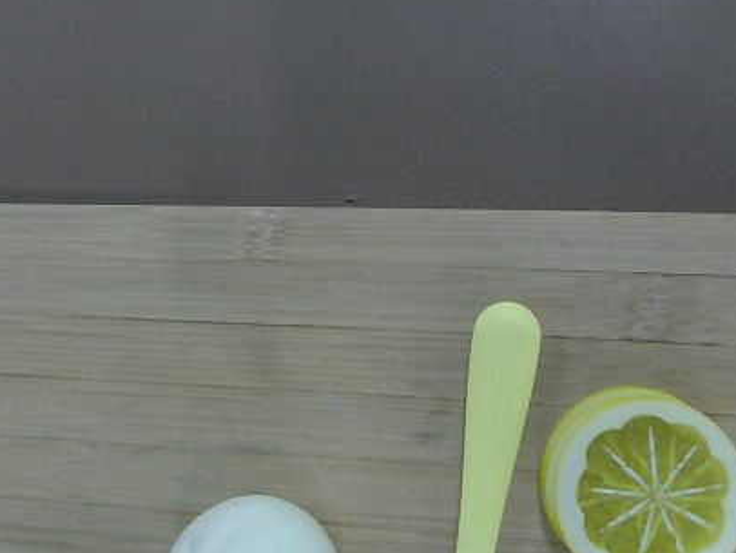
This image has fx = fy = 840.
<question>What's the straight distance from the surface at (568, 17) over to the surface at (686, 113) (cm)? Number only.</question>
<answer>5.3</answer>
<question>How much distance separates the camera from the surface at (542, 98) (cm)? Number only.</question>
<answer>29.6</answer>
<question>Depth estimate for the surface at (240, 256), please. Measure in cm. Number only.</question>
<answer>29.6</answer>
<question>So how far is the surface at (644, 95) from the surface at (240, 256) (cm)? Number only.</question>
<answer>15.3</answer>
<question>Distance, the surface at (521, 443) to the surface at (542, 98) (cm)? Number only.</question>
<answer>12.0</answer>
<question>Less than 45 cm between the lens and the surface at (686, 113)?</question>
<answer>Yes.</answer>
